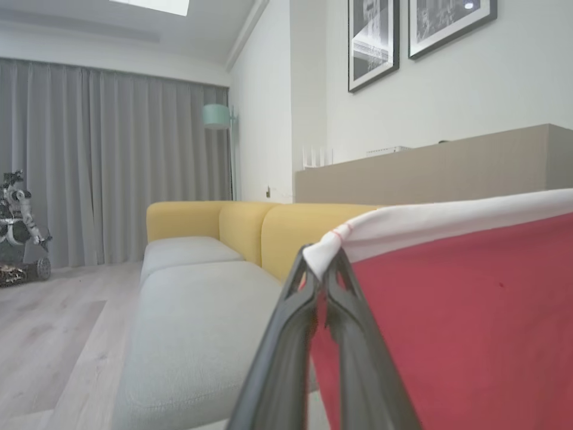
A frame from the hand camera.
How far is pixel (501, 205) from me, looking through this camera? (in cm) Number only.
11.9
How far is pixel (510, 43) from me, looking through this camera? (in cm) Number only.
92.6
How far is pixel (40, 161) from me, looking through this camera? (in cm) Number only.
315.1
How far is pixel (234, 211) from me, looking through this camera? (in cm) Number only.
232.9
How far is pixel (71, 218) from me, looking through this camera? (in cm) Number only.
324.9
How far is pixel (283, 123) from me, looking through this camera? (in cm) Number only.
215.5
